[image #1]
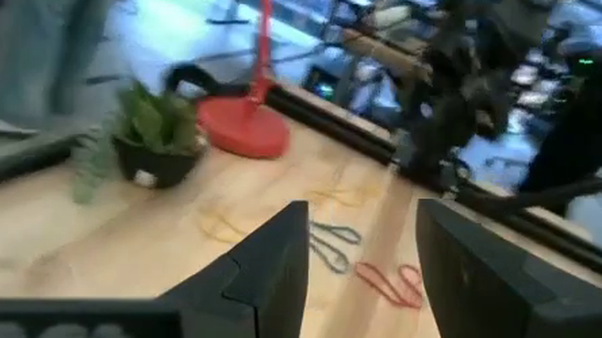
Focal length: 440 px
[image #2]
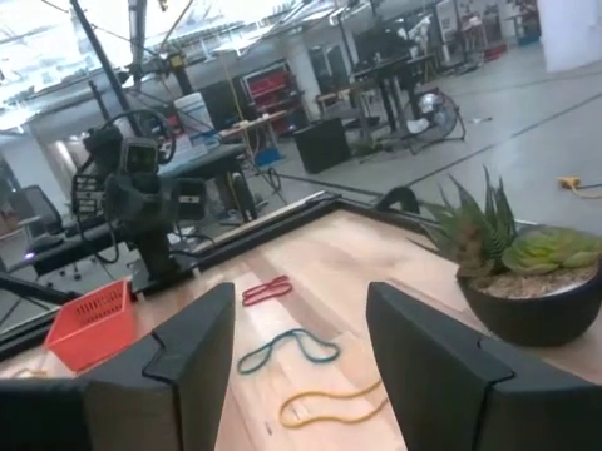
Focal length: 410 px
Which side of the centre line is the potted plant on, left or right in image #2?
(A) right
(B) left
A
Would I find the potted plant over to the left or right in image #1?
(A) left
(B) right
A
